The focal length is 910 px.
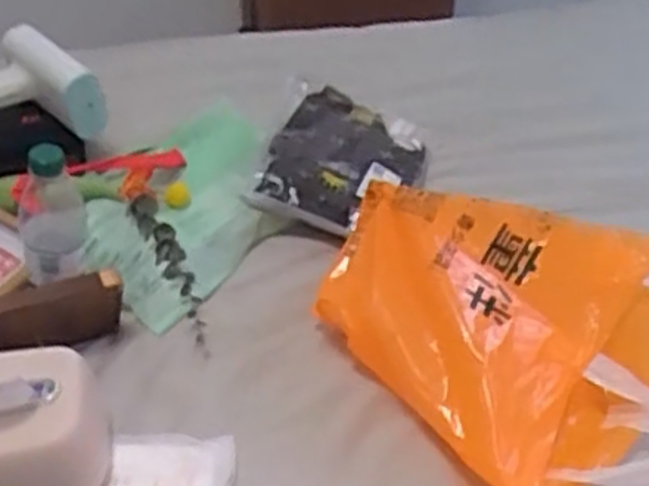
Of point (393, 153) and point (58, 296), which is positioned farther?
point (393, 153)

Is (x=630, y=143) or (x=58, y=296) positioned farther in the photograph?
(x=630, y=143)

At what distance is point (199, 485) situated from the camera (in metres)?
0.797

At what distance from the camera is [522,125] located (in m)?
1.258

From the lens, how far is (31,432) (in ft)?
2.485

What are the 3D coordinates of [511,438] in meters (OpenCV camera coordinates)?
(0.162, 0.170, 0.773)

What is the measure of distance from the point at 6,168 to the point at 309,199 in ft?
1.196

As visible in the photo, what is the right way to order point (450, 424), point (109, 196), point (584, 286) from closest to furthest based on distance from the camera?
point (450, 424), point (584, 286), point (109, 196)

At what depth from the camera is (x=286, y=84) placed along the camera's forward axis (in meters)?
1.192

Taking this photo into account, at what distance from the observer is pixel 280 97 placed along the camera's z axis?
120.2cm

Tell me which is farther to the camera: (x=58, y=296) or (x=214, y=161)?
(x=214, y=161)

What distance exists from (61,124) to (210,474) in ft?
1.598

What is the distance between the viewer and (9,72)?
1.091 m

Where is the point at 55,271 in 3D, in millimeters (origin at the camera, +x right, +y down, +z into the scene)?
(-261, 29, 901)

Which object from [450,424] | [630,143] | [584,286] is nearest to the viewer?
[450,424]

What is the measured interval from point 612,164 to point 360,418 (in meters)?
0.502

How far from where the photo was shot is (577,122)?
1179 mm

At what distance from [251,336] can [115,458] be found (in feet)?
0.640

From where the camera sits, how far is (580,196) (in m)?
1.092

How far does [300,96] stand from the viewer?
1167 millimetres

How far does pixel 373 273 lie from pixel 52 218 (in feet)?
1.062

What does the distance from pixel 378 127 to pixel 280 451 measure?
436mm

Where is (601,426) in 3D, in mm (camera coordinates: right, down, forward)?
(263, 175, 843)
